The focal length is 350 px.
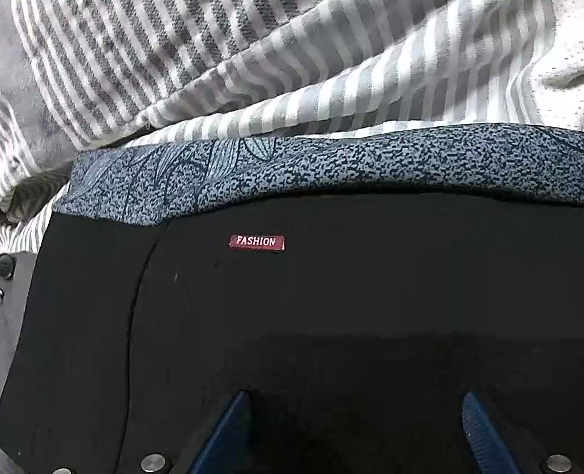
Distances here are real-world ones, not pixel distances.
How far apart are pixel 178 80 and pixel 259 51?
5.2cm

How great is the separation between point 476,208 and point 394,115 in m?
0.07

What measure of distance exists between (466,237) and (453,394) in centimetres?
6.0

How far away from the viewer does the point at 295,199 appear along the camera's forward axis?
0.496 ft

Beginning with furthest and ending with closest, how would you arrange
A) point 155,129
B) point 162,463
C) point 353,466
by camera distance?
point 155,129, point 353,466, point 162,463

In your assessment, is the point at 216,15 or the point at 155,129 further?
the point at 155,129

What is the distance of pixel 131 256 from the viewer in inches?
6.71

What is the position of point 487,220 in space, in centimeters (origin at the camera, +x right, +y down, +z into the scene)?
(7.7, -0.9, 12.4)

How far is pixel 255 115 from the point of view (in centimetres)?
18.8

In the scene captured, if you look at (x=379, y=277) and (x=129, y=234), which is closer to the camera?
(x=379, y=277)

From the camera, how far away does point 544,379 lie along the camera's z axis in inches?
3.74

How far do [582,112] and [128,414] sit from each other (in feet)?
0.86

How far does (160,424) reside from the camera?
4.93 inches

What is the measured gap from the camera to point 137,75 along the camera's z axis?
0.18 m

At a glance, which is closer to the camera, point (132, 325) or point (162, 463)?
point (162, 463)

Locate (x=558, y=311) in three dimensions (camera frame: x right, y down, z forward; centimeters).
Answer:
(10.1, 2.5, 10.3)

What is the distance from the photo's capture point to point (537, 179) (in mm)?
122

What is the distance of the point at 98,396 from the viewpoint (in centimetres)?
14.4

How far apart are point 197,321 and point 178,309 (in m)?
0.01

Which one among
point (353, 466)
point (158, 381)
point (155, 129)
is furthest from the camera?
point (155, 129)

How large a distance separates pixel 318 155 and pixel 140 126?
13.3 cm

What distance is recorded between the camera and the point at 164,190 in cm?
17.6

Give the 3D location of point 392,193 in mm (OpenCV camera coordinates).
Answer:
(41, -19, 141)
